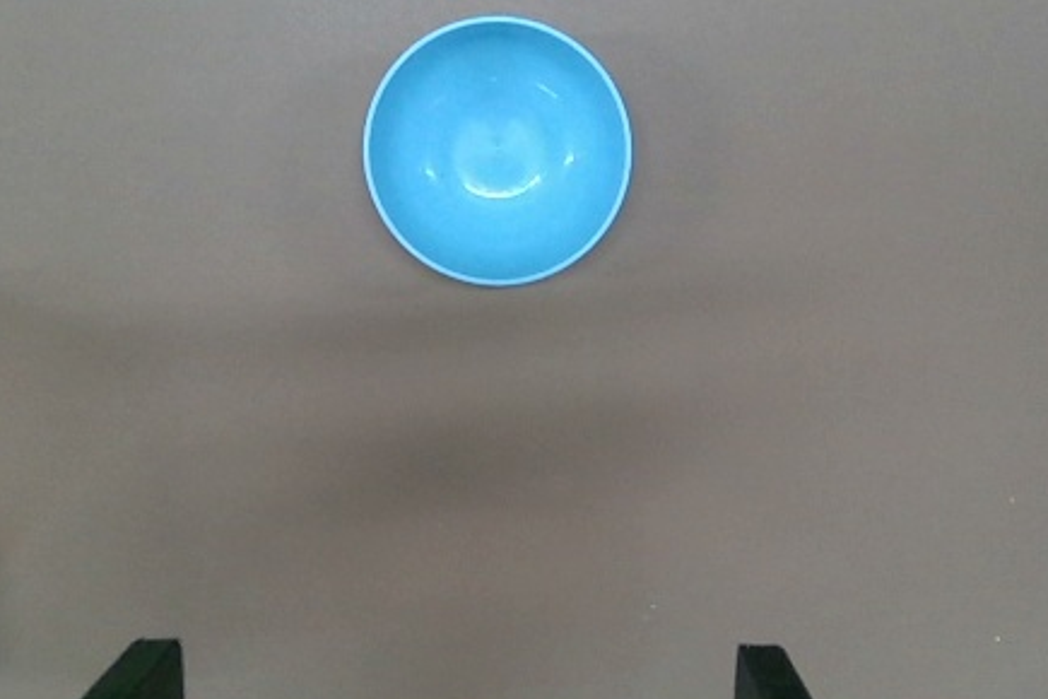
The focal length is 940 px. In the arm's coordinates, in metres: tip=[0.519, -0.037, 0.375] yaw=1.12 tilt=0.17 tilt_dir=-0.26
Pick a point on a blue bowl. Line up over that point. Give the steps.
Blue bowl: pixel (497, 121)
Where the gripper would land: (481, 268)
Gap right in the image ≈ 0.011 m
Gap up in the image ≈ 0.074 m
Image right, in the arm's axes = (cos(yaw), sin(yaw)) = (cos(1.12), sin(1.12)) = (0.436, 0.900)
Image up, in the arm's axes = (-sin(yaw), cos(yaw)) = (-0.900, 0.436)
Move = gap right × image right + gap up × image up = 0.011 × (0.436, 0.900) + 0.074 × (-0.900, 0.436) = (-0.062, 0.042) m
New position = tip + move = (0.519, -0.037) + (-0.062, 0.042) = (0.457, 0.005) m
Distance to move = √((-0.062)² + 0.042²) = 0.075 m
Already lined up (within 0.02 m)? 0.075 ≥ 0.02, so no
